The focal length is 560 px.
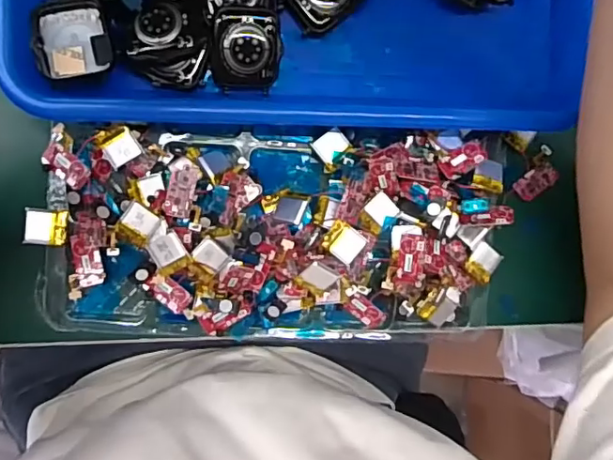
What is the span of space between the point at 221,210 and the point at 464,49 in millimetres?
176

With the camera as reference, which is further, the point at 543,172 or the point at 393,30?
the point at 543,172

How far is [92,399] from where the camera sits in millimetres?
460

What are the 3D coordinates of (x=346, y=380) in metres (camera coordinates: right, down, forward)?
(0.036, 0.136, 0.506)

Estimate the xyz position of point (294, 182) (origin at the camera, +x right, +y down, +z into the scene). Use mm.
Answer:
(-7, -28, 334)

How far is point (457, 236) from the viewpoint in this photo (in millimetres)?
346

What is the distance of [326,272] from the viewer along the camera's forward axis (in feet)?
1.003

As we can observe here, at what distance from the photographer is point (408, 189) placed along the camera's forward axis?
333 millimetres

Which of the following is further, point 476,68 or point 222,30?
point 476,68

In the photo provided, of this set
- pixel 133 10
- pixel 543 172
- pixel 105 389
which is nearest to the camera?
pixel 133 10

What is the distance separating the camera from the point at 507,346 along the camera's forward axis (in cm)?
79.4

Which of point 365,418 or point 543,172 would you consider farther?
point 543,172

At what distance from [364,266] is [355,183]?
0.052m

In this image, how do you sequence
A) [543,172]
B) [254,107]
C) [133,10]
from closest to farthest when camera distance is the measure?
[133,10]
[254,107]
[543,172]

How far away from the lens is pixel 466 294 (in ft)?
1.146

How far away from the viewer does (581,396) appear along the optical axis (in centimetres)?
29.3

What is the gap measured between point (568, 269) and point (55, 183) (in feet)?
1.007

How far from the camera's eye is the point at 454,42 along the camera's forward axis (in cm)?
33.9

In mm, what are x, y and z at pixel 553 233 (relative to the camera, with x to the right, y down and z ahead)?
(154, 2, 357)

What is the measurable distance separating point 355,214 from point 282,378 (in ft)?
0.368

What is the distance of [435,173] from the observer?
32.8cm

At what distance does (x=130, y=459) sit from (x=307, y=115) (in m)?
0.202

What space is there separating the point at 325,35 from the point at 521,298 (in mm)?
202
